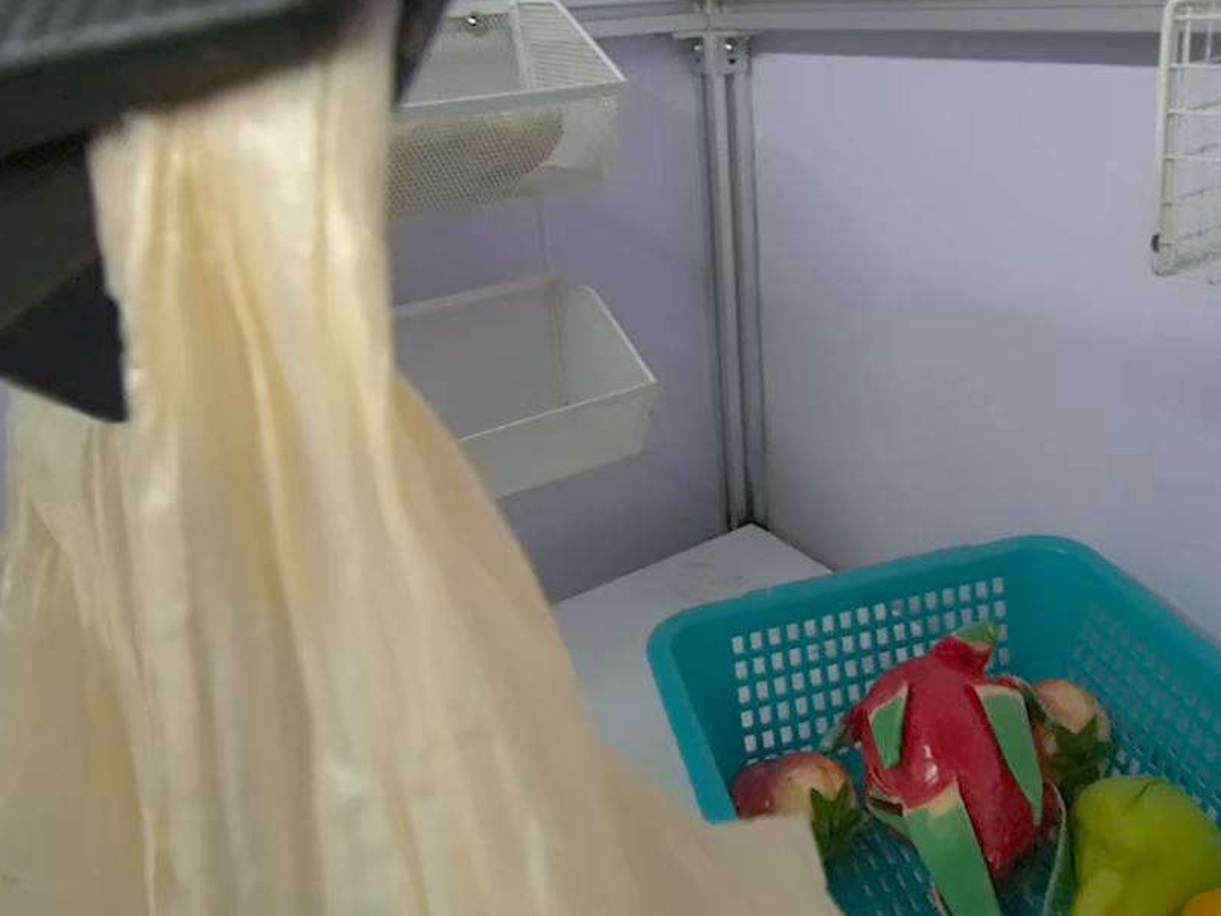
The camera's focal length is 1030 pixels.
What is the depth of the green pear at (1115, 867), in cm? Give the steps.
True size ≈ 7.0 cm
Edges: (1069, 898), (1203, 810)
Apparent size = √((1203 - 1069)² + (898 - 810)²) = 160 px
Depth = focal length · true size / apparent size = 1030 · 7.0 / 160 = 45.1 cm
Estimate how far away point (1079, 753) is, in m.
0.525
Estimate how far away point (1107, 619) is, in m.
0.565
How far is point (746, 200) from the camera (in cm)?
81.2
